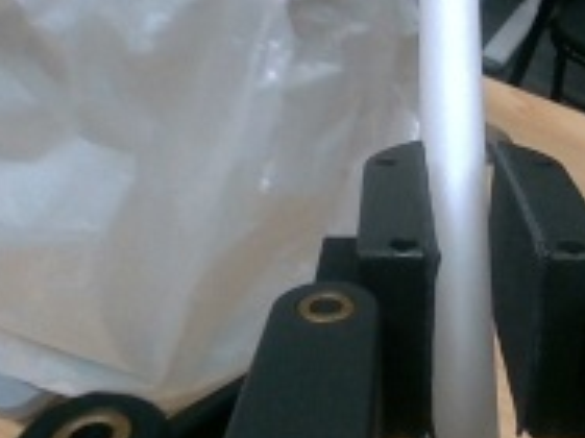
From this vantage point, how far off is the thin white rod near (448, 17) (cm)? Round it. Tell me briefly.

Estimated at 12 cm.

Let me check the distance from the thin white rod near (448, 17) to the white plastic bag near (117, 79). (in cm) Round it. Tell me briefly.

Around 8 cm.

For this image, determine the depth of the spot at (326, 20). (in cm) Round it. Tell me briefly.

I'd say 19 cm.

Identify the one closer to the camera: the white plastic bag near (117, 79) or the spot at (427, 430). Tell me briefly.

It's the spot at (427, 430).

